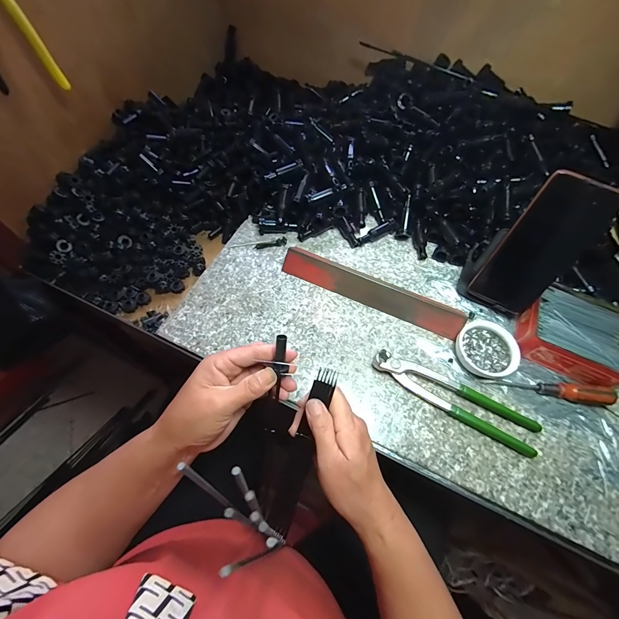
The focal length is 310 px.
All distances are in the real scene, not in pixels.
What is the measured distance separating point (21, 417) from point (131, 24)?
1.32m

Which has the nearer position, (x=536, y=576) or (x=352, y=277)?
(x=352, y=277)

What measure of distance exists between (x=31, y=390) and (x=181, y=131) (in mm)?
1192

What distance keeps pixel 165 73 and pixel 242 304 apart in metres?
0.49

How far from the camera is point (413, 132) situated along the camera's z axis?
49.0 centimetres

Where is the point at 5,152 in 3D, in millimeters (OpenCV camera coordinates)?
(-398, -206, 401)

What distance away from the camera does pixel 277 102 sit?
571 mm

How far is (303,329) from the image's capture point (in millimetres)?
412

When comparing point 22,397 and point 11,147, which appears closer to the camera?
point 11,147

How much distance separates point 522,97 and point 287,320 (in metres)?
0.53

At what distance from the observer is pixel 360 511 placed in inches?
10.24

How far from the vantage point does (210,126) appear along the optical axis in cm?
50.4

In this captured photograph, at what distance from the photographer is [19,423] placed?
3.688ft

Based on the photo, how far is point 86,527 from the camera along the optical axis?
26.2 centimetres

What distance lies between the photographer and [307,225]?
0.48m

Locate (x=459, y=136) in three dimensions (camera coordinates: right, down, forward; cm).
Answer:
(23.6, -27.3, 48.2)

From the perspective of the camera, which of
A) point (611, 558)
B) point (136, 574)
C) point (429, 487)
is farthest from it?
point (429, 487)

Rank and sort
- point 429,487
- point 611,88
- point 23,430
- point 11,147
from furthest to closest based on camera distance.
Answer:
1. point 23,430
2. point 429,487
3. point 611,88
4. point 11,147

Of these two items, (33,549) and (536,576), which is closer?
(33,549)

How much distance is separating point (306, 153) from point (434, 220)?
23.1 centimetres

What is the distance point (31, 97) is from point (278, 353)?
46.9 centimetres

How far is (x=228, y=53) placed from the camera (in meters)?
0.67

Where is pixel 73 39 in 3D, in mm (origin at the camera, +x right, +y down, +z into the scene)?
(-311, -357, 403)
